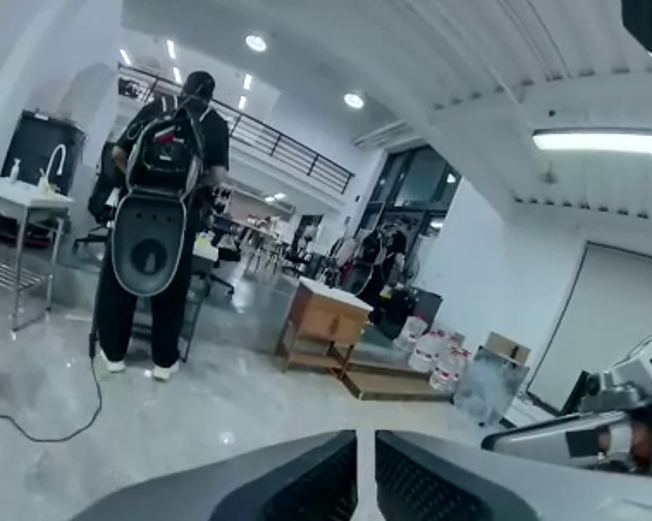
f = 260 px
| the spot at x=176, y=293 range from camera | 139 cm. |
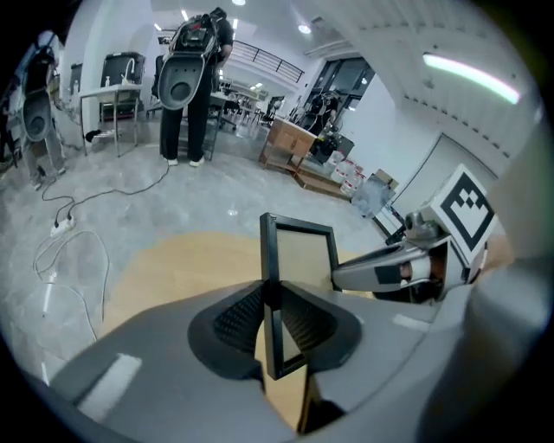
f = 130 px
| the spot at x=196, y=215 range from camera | 87 cm. |
